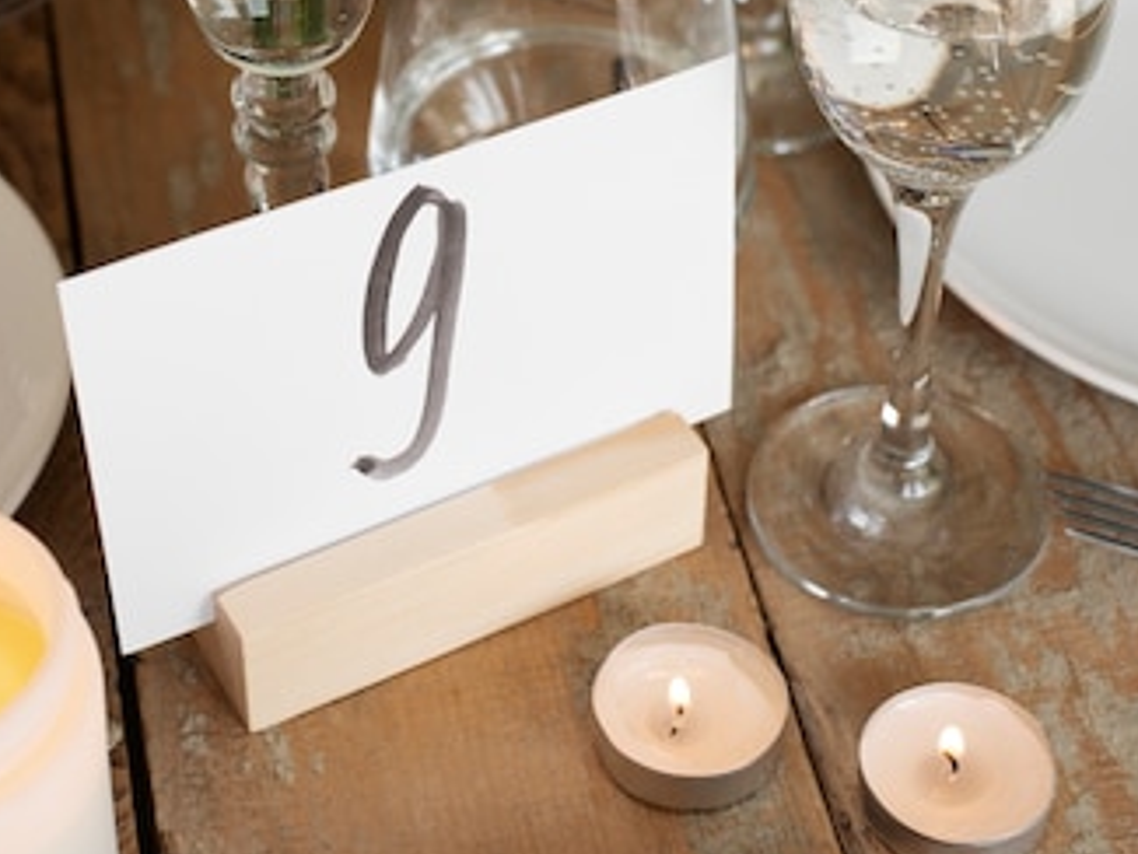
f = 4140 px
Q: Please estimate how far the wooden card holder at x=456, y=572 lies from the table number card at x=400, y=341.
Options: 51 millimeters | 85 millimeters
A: 51 millimeters
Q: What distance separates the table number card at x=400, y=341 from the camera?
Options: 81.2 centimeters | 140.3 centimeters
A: 81.2 centimeters
